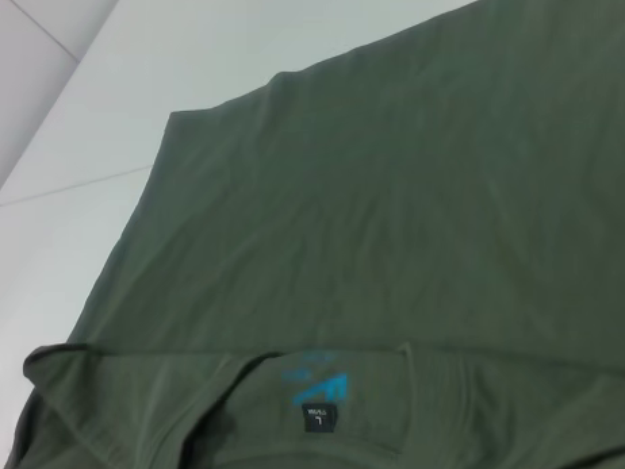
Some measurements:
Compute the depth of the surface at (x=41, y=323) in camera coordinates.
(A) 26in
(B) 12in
A
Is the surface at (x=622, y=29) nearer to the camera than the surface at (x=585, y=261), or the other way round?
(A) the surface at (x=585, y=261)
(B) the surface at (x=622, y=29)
A
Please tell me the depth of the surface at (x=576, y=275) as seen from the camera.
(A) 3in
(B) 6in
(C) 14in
C
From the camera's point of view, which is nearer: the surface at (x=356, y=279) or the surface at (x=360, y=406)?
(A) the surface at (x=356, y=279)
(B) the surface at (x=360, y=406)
B
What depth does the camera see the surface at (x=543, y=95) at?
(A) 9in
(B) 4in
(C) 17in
C
